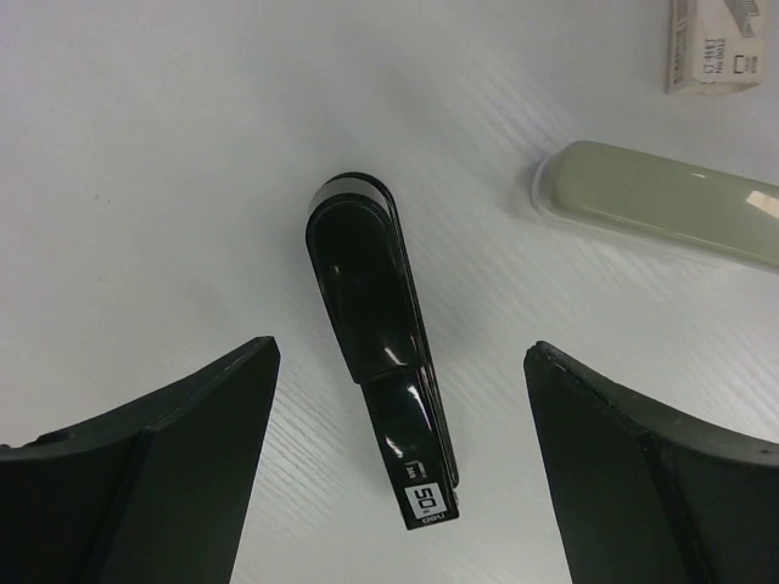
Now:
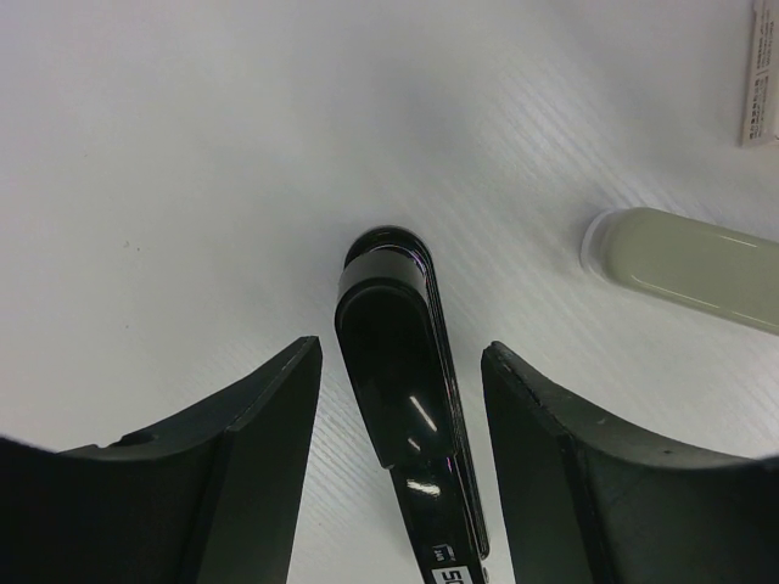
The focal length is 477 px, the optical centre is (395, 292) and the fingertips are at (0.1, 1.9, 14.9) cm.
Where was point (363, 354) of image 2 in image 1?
[332, 266]
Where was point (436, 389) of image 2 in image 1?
[403, 304]
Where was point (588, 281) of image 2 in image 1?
[540, 220]
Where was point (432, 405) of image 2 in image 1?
[400, 318]
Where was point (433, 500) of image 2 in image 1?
[405, 415]
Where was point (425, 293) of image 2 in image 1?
[389, 215]
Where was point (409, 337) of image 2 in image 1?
[377, 249]
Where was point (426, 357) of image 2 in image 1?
[392, 272]
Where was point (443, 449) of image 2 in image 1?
[412, 362]
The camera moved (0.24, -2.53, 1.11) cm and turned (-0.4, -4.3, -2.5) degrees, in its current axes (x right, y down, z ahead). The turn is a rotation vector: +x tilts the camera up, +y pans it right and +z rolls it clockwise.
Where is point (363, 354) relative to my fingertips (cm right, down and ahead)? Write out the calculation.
In image 1: (332, 266)
Lens distortion: small
Without the rotation = (332, 266) rotated by (0.4, 4.3, 2.5) degrees = (369, 261)
Shift in y = 261 − 354 = -93 px
Pixels from centre = 261 − 292 = -31 px
Depth = (focal length × move down − pixels from centre × move ahead) ÷ shift = (477 × (-2.53) − (-31) × 1.11) ÷ (-93) = (-1206.81 − (-34.41)) ÷ (-93) = -1172.4 ÷ (-93) = 12.6 cm
Right of the camera = (x − centre x) × depth ÷ focal length = (363 − 395) × 12.6 ÷ 477 = -0.8 cm
Down from the camera = (y − centre y) × depth ÷ focal length = (354 − 292) × 12.6 ÷ 477 = 1.6 cm
Offset = (right, down, depth) − fingertips = (-0.8, 1.6, 12.6) − (0.1, 1.9, 14.9) = (-0.9, -0.3, -2.3) cm
Between the fingers? no
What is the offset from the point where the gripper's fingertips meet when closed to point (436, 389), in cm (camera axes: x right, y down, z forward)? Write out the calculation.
In image 1: (403, 304)
Lens distortion: small
Without the rotation = (403, 304) rotated by (0.4, 4.3, 2.5) degrees = (438, 302)
Shift in y = 302 − 389 = -87 px
Pixels from centre = 302 − 292 = 10 px
Depth = (focal length × move down − pixels from centre × move ahead) ÷ shift = (477 × (-2.53) − 10 × 1.11) ÷ (-87) = (-1206.81 − 11.1) ÷ (-87) = -1217.91 ÷ (-87) = 14.0 cm
Right of the camera = (x − centre x) × depth ÷ focal length = (436 − 395) × 14.0 ÷ 477 = 1.2 cm
Down from the camera = (y − centre y) × depth ÷ focal length = (389 − 292) × 14.0 ÷ 477 = 2.8 cm
Offset = (right, down, depth) − fingertips = (1.2, 2.8, 14.0) − (0.1, 1.9, 14.9) = (1.1, 0.9, -0.9) cm
Between the fingers? yes
